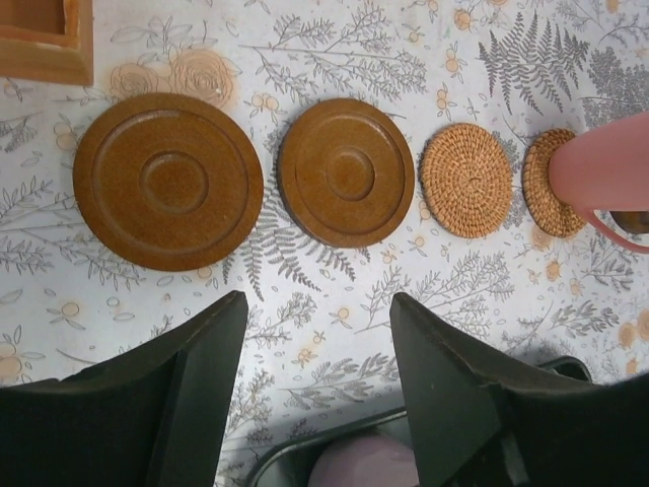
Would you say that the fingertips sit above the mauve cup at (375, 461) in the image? yes
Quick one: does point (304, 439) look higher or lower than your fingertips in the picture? lower
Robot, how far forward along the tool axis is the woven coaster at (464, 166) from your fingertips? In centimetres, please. approximately 19cm
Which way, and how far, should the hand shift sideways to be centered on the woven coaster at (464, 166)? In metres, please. right: 0.12m
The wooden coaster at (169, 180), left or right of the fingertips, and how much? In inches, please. left: 4in
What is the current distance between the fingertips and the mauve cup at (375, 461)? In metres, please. approximately 0.16m
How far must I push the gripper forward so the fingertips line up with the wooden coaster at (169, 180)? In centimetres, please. approximately 11cm
